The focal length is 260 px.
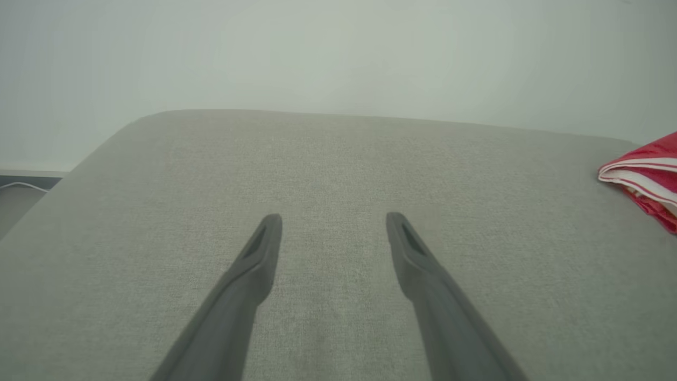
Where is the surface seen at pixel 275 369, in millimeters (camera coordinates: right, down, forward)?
(-41, 118, 165)

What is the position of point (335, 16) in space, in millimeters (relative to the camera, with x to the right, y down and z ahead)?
(-5, -348, 532)

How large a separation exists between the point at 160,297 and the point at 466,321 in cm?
21.6

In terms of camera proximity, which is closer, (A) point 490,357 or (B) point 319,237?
(A) point 490,357

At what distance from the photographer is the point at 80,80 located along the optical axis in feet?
1.982

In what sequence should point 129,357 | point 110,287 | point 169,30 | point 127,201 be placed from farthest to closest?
1. point 169,30
2. point 127,201
3. point 110,287
4. point 129,357

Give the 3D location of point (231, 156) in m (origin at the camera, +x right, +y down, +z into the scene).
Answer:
(-0.133, -0.042, 0.330)

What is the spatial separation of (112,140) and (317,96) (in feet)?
1.361

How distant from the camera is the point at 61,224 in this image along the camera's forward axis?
0.785 ft

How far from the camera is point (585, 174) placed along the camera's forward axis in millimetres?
367

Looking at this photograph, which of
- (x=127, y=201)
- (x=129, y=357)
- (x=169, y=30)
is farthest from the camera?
(x=169, y=30)

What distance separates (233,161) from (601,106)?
89.4cm

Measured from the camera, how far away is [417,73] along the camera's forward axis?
0.606m

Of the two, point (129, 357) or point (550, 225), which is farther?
point (550, 225)

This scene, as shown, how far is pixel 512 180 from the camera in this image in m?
0.332

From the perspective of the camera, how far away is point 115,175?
0.295 meters

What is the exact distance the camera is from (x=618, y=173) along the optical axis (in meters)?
0.338

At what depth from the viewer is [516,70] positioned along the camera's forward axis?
60.2 cm

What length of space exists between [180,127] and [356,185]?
0.279m

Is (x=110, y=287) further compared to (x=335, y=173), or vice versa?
(x=335, y=173)

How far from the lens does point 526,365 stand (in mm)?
174

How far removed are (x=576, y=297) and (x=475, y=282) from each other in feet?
0.304

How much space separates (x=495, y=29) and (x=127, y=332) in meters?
0.750
